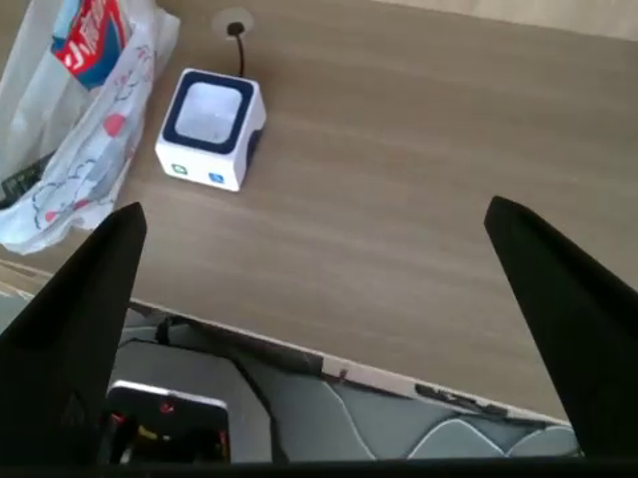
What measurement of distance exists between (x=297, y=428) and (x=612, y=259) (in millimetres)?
783

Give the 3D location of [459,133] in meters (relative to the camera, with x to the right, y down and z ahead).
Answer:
(0.166, -0.126, 0.535)

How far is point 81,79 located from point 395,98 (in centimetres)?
37.7

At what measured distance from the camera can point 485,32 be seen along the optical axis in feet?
1.931

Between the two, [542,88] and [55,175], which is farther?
[542,88]

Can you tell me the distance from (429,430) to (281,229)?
2.593ft

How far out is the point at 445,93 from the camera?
0.554 metres

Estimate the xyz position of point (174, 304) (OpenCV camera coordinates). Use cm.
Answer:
(-15.3, 7.0, 44.9)

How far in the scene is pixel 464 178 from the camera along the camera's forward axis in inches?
20.22

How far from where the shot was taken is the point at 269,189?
500mm

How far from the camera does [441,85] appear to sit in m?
0.559

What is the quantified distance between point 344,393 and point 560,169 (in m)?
0.744

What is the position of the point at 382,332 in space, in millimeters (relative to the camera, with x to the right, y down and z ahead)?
(63, 96, 450)

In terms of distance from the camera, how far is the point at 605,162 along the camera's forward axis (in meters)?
0.526

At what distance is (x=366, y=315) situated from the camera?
0.456 metres

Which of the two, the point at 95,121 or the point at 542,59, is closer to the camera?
the point at 95,121

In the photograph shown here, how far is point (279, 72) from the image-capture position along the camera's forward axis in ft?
1.839

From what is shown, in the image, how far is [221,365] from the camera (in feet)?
2.989

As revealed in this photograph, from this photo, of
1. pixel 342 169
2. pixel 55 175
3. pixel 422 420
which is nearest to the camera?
pixel 55 175

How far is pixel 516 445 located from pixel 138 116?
120.0cm

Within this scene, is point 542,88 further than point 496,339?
Yes

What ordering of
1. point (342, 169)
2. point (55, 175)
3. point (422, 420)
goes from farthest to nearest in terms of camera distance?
point (422, 420) > point (342, 169) > point (55, 175)

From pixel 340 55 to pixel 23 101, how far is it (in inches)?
15.62
